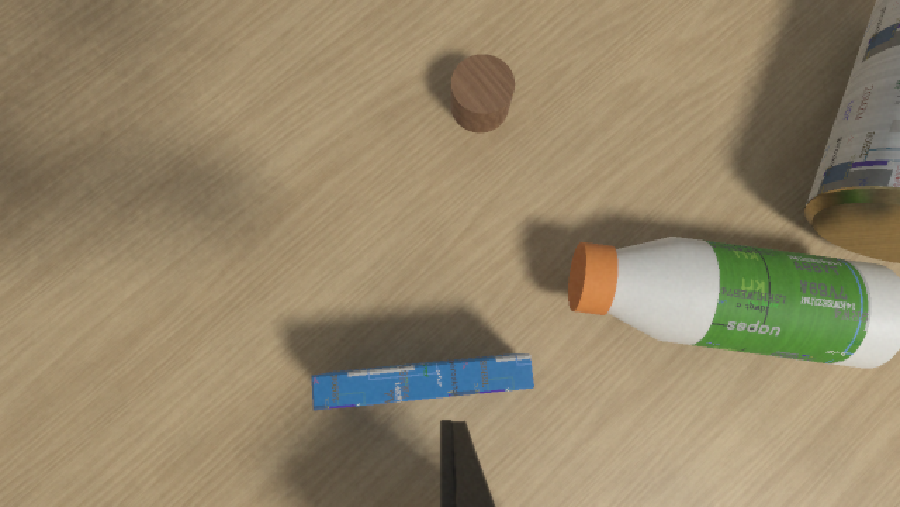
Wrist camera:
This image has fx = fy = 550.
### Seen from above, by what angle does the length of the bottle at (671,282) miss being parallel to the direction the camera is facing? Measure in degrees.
about 87 deg

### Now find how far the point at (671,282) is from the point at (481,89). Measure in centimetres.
about 11.8 cm

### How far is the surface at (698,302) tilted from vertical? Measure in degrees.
about 71 deg

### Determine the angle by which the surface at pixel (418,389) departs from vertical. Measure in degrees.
about 90 deg

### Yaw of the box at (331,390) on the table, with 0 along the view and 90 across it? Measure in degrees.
about 80 deg

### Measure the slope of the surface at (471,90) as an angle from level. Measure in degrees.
about 0 deg

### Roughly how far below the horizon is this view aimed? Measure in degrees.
about 80 deg

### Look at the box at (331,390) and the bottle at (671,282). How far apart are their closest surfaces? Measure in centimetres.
about 2.8 cm

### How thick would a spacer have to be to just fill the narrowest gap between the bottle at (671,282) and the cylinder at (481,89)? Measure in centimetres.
about 7.0 cm

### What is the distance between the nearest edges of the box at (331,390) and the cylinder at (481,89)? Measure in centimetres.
about 10.7 cm

